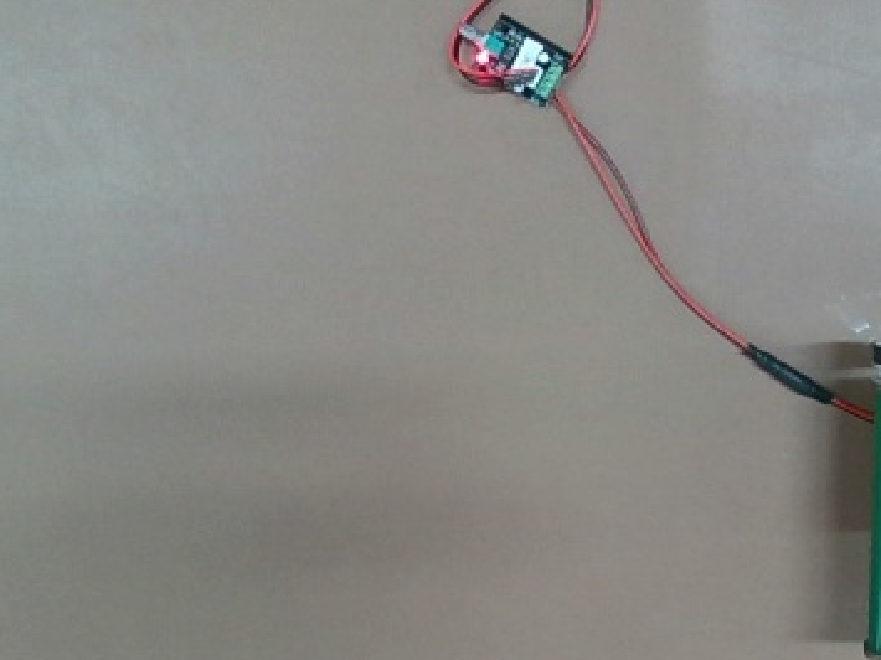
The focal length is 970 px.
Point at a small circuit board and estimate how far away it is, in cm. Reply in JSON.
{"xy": [524, 55], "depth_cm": 55.6}
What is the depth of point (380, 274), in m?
0.590
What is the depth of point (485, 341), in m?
0.592
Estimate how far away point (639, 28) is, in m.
0.562
